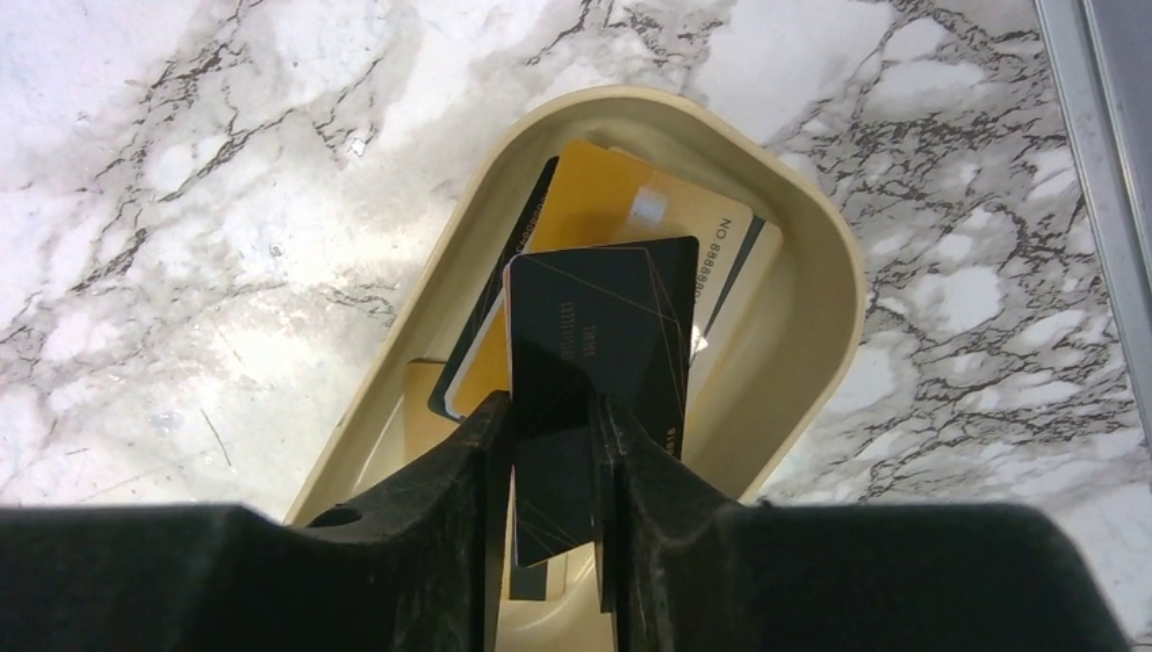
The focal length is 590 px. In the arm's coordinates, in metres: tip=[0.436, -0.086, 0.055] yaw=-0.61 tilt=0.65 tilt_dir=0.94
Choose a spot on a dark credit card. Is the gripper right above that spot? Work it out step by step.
Dark credit card: at (602, 298)
Spot straight below the gripper: (553, 402)
Error right in the image ≈ 0.012 m
Error up in the image ≈ 0.026 m
Image right, in the arm's axes = (cos(yaw), sin(yaw)) = (cos(-0.61), sin(-0.61)) = (0.820, -0.573)
Image up, in the arm's axes = (-sin(yaw), cos(yaw)) = (0.573, 0.820)
Move = error right × image right + error up × image up = 0.012 × (0.820, -0.573) + 0.026 × (0.573, 0.820) = (0.025, 0.014) m
Target = tip + move = (0.436, -0.086) + (0.025, 0.014) = (0.461, -0.072) m
Length of the move = √(0.025² + 0.014²) = 0.029 m
Lined up (within 0.02 m)? 0.029 ≥ 0.02, so no
